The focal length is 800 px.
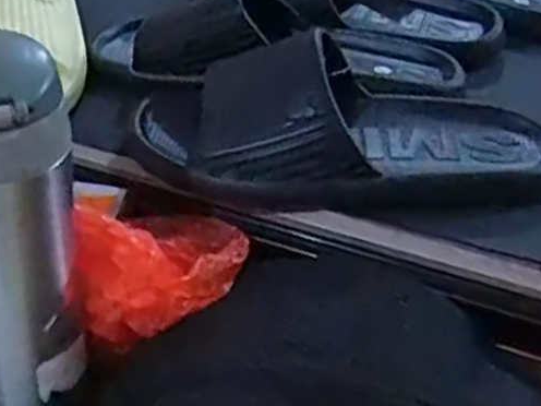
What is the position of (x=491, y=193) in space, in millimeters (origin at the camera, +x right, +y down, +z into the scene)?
(134, -6, 484)

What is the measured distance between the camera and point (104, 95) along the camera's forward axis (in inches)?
22.79

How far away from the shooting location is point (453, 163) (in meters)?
0.501

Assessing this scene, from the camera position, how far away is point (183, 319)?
44.4cm

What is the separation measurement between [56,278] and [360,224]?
17.9cm

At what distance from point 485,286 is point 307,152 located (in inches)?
5.13

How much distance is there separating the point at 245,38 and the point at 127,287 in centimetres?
20.7

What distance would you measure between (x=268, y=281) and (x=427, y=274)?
0.094 meters

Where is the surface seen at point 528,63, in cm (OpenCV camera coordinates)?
(21.7, -11.7, 66.6)

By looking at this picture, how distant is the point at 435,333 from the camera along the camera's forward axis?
45.2 cm

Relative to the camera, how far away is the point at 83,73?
22.17 inches

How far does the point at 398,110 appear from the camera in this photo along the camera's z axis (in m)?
0.536

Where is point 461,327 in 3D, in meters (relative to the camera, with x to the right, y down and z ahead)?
(0.109, 0.071, 0.459)

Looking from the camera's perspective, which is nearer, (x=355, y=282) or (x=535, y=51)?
(x=355, y=282)

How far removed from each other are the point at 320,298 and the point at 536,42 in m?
0.346

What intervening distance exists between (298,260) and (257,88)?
105 mm

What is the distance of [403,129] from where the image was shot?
0.527m

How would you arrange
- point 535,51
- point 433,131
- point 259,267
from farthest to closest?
point 535,51, point 433,131, point 259,267

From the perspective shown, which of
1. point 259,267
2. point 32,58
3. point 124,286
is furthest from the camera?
point 259,267

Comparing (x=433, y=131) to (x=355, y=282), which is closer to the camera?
(x=355, y=282)

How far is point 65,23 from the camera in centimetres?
56.3

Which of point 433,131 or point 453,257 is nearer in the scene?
point 453,257

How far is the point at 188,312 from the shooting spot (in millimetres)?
440
